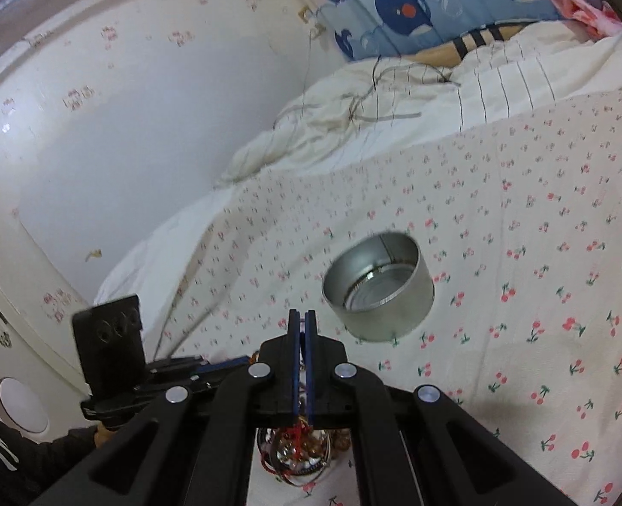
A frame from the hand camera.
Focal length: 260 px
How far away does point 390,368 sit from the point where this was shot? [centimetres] Around 19.2 centimetres.
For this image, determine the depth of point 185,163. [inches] Approximately 32.5 inches.
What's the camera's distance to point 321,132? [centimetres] Point 321,132 sits about 80.6 centimetres away.
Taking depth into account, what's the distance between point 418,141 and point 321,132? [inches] About 16.4 inches.
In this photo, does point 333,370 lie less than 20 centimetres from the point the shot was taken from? yep
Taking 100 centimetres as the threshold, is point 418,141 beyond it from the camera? nope
